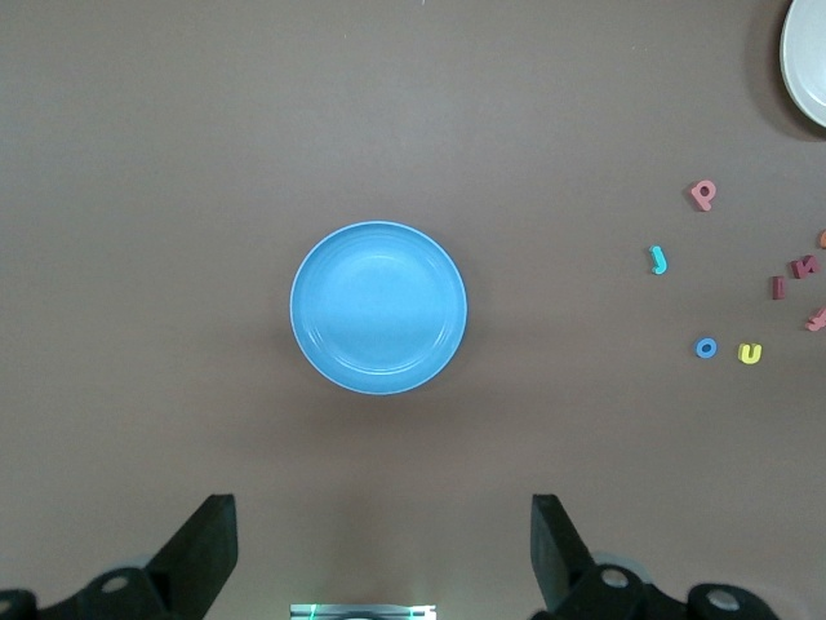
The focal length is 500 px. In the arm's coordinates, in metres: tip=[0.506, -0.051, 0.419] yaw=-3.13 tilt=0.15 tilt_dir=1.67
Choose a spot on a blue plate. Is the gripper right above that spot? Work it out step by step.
Blue plate: pixel (377, 309)
Spot straight below the gripper: (402, 283)
Gap right in the image ≈ -0.030 m
Gap up in the image ≈ -0.030 m
Image right, in the arm's axes = (cos(yaw), sin(yaw)) = (cos(-3.13), sin(-3.13)) = (-1.000, -0.012)
Image up, in the arm's axes = (-sin(yaw), cos(yaw)) = (0.012, -1.000)
Move = gap right × image right + gap up × image up = -0.030 × (-1.000, -0.012) + (-0.030) × (0.012, -1.000) = (0.030, 0.030) m
Goal = tip + move = (0.506, -0.051) + (0.030, 0.030) = (0.536, -0.021) m
Distance to move = √(0.030² + 0.030²) = 0.042 m
Lined up (within 0.02 m)? 0.042 ≥ 0.02, so no
